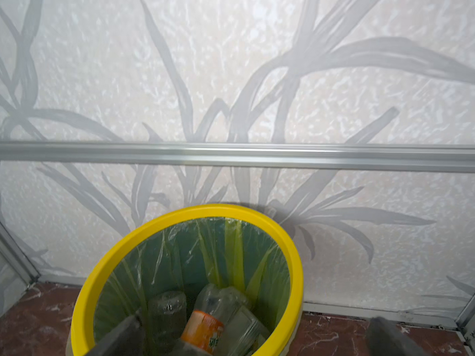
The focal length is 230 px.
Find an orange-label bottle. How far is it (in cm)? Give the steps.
Pixel: (203, 330)
Endpoints: (187, 323), (218, 338)
Span in the image = √((218 - 187)² + (338 - 323)²) = 34 px
True span ≈ 5.3 cm
Distance from the camera = focal length × true span / span in the image = 230 × 5.3 / 34 = 35.9 cm
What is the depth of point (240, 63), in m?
0.346
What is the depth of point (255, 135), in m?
0.400
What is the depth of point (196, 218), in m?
0.404
